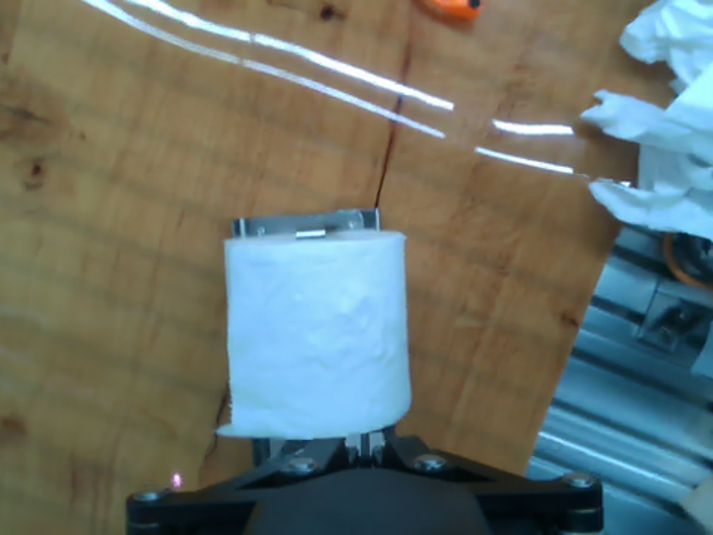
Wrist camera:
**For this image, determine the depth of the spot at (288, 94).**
The spot at (288, 94) sits about 468 mm away.

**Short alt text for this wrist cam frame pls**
White roll at a gripper over a wooden tabletop

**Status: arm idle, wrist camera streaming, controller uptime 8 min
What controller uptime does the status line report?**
The controller uptime is 8 min.

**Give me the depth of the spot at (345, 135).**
Roughly 470 mm from the viewpoint.

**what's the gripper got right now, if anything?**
A white roll

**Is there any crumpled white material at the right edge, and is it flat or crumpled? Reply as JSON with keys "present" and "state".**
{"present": true, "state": "crumpled"}

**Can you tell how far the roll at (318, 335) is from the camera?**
360 mm or so.

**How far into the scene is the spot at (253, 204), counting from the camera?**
Estimated at 474 mm.

